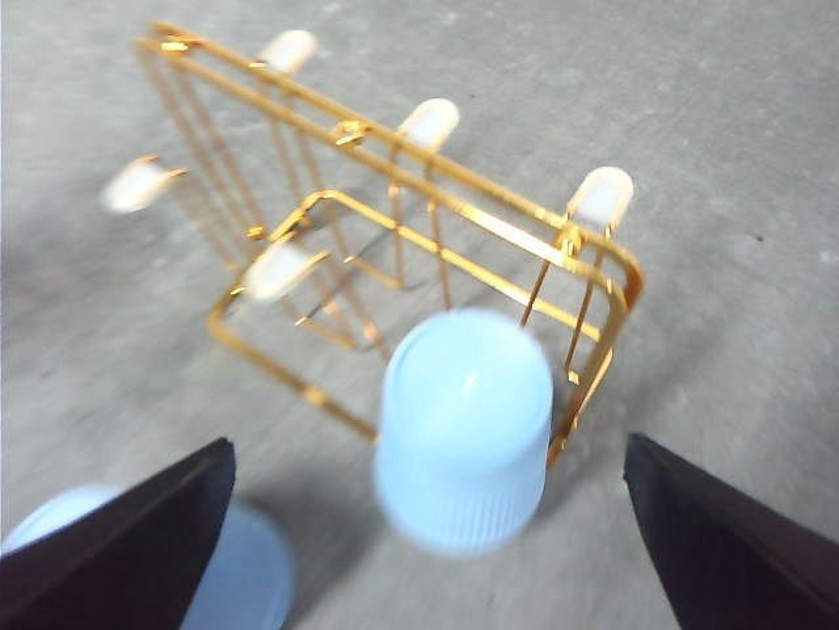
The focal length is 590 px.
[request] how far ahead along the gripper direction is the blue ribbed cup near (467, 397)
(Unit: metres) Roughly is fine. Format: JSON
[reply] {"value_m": 0.06}
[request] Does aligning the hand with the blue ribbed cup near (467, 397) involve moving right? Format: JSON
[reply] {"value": true}
